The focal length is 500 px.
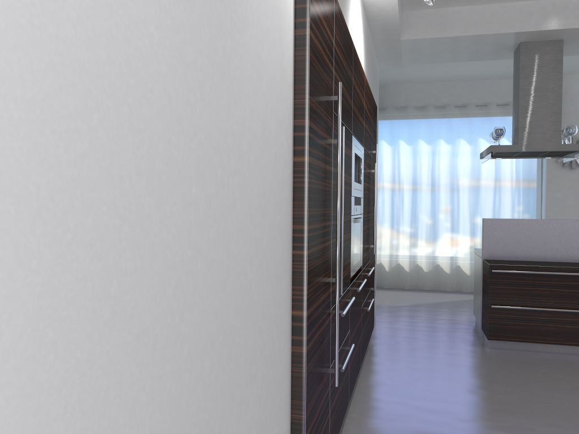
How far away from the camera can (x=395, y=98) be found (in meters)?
8.59

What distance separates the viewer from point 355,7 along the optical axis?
154 inches

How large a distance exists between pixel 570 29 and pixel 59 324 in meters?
5.67

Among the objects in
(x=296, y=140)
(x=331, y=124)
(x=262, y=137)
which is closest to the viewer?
(x=262, y=137)

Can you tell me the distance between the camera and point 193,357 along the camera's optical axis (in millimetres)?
1096

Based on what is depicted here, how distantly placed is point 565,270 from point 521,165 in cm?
370

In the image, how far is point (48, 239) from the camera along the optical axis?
0.66 m

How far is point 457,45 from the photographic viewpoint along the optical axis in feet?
18.1

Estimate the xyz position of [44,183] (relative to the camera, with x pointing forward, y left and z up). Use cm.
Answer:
(65, 32, 4)

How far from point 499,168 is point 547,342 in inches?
155

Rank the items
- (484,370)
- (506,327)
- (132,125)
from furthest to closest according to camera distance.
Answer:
1. (506,327)
2. (484,370)
3. (132,125)

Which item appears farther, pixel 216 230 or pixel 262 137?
pixel 262 137

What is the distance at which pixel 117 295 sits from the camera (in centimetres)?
81

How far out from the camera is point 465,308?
704cm

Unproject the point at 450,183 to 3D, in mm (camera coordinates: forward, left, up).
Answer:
(8308, -2665, 548)

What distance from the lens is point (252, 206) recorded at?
4.85 feet

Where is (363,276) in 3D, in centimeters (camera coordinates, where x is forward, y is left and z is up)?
(424, -63, -50)

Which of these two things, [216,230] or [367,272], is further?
[367,272]

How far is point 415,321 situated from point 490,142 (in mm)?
3608

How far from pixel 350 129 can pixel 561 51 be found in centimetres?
344

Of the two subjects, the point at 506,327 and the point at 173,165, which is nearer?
the point at 173,165

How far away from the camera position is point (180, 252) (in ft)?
3.37

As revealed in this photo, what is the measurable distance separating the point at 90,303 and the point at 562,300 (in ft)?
16.7
